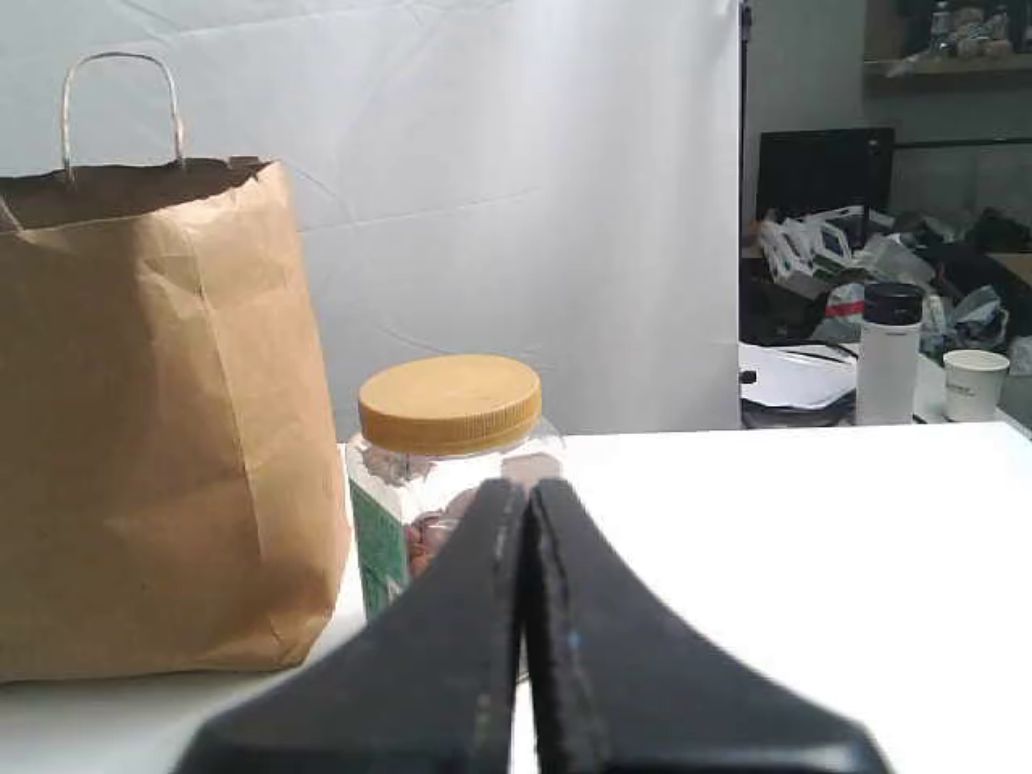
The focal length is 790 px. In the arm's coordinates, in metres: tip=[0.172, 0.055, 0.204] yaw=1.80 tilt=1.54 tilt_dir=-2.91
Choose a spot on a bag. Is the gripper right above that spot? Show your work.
Bag: pixel (153, 411)
Where the gripper would land: below the picture
Gap right in the picture: about -0.173 m
Gap up in the picture: about 0.242 m
Picture right, in the arm's axes = (cos(yaw), sin(yaw)) = (cos(1.80), sin(1.80)) = (-0.227, 0.974)
Picture up, in the arm's axes = (-sin(yaw), cos(yaw)) = (-0.974, -0.227)
Move = gap right * picture right + gap up * picture up = -0.173 * (-0.227, 0.974) + 0.242 * (-0.974, -0.227) = (-0.196, -0.223) m
Goal = tip + move = (0.172, 0.055) + (-0.196, -0.223) = (-0.024, -0.168) m
Distance to move = sqrt((-0.196)^2 + (-0.223)^2) = 0.297 m
Lined up (within 0.02 m)? 0.297 >= 0.02, so no
